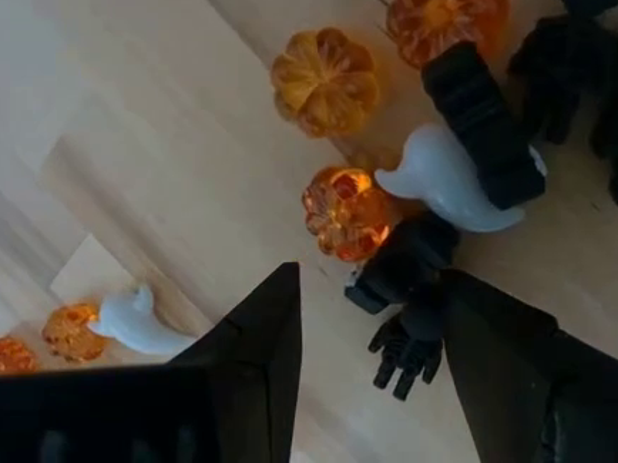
[request] If the arm on the image's right takes whichever of the two is further right, which does it take, the Halloween decoration at pixel <349, 211> or the orange bead at pixel <452, 2>?
[reply] the orange bead
[request] Scanning the photo bottom row first and moving up, which gets encountered later, the Halloween decoration at pixel <349, 211> or the orange bead at pixel <452, 2>?
[reply] the orange bead
[request] Sweeping the Halloween decoration at pixel <349, 211> closer to the orange bead at pixel <452, 2>: fingers go on which side of the Halloween decoration at pixel <349, 211>, left or right, in the camera view?
[reply] left
